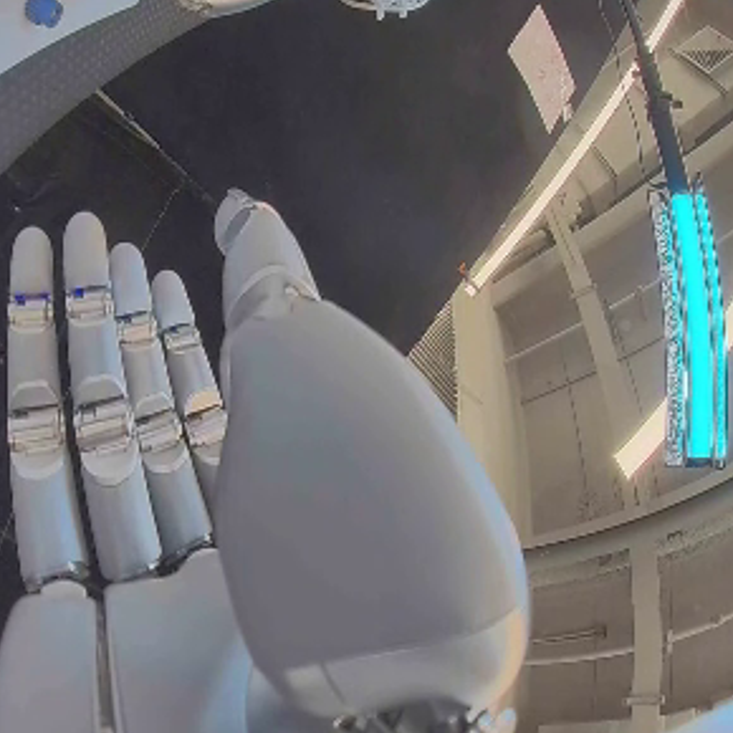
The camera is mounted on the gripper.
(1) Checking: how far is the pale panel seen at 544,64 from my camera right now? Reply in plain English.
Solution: The pale panel seen at 544,64 is at a depth of 0.93 m.
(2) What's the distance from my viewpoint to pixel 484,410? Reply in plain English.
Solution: By my estimate, pixel 484,410 is 2.58 m from the camera.
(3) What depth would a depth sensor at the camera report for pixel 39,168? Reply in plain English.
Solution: From the viewpoint of this photo, pixel 39,168 is 0.49 m away.
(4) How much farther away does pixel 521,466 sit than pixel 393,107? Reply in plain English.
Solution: Relative to the camera, pixel 521,466 is deeper than pixel 393,107 by 2.15 m.
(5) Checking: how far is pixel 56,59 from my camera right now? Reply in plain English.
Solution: The distance between the lens and pixel 56,59 is 0.15 m.
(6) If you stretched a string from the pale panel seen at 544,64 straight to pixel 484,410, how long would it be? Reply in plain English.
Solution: The distance from the pale panel seen at 544,64 to pixel 484,410 is 1.97 m.
